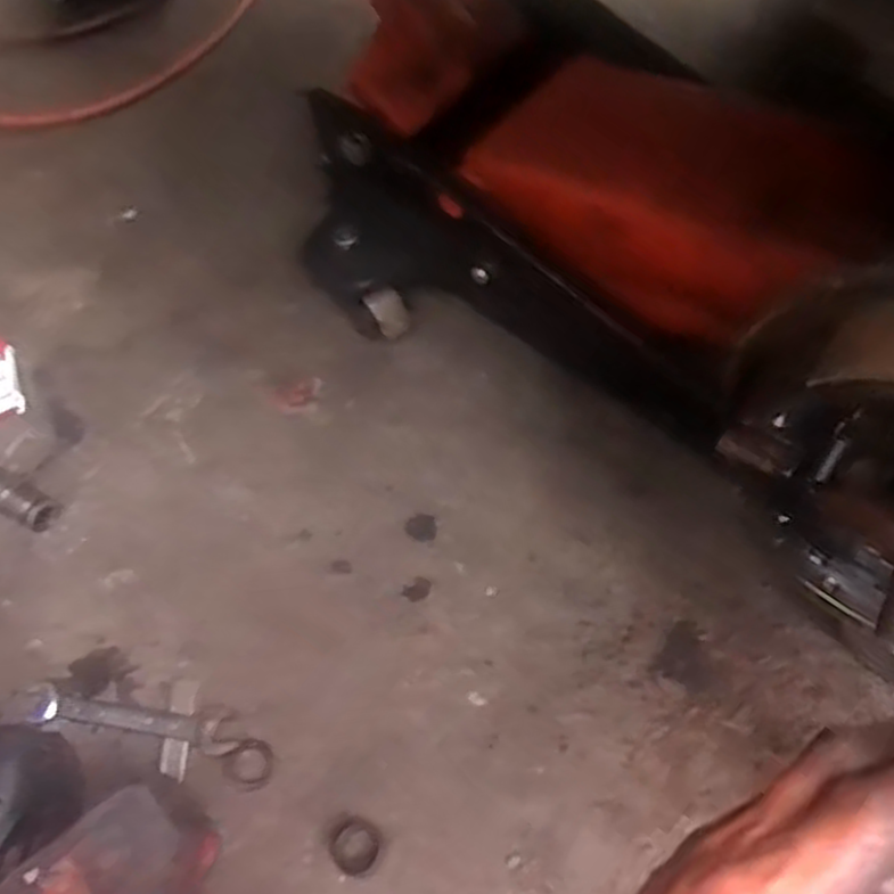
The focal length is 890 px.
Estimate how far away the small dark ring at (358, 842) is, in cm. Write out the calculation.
Edges: (354, 815), (354, 877)
True size ≈ 3.8 cm
Apparent size = 877 - 815 = 62 px
Depth = focal length * true size / apparent size = 890 * 3.8 / 62 = 54.5 cm
